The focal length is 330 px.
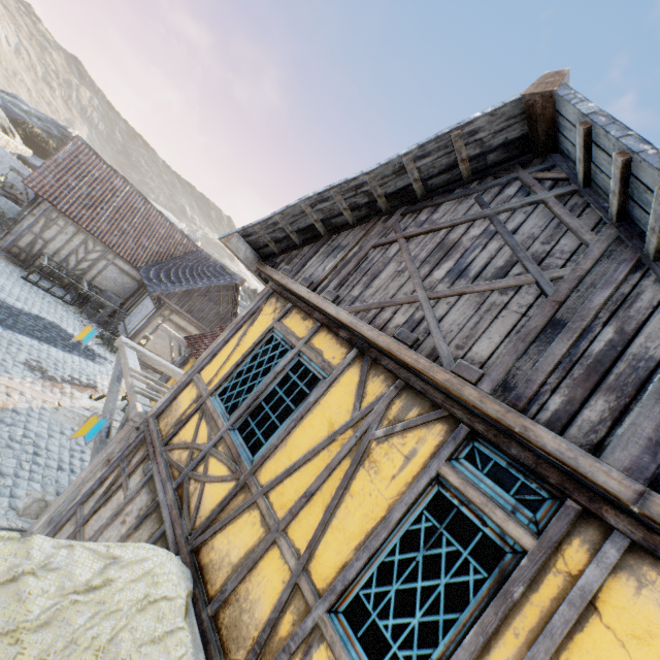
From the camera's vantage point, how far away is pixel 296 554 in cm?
284

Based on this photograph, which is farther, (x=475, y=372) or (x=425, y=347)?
(x=425, y=347)

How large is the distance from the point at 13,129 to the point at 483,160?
35814mm

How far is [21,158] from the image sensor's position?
25391mm

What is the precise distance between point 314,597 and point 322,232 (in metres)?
4.27

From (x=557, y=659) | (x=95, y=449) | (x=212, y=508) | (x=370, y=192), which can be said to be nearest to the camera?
(x=557, y=659)

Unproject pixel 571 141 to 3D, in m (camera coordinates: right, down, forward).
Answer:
(2.24, -1.74, 3.05)

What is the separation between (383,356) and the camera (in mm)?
3473

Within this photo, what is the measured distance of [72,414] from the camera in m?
8.97

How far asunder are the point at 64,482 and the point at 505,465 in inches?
338

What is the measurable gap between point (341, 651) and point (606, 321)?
2.97m

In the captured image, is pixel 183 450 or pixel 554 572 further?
pixel 183 450

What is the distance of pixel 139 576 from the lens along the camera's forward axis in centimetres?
269

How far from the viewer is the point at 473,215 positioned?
141 inches

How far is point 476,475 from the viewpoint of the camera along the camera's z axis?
247 cm

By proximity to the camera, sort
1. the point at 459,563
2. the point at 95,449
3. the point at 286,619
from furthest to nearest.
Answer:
the point at 95,449
the point at 286,619
the point at 459,563

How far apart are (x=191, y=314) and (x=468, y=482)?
15503 millimetres

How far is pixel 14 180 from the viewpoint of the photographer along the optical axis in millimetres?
18078

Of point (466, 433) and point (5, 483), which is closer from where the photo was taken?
point (466, 433)

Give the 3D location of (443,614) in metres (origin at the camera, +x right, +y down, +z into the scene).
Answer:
(0.74, 1.84, 2.13)

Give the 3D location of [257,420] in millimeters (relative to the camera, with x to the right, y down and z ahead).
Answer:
(-874, 1085, 3967)

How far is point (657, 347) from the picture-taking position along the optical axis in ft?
6.97

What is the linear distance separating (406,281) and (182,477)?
3.56 m
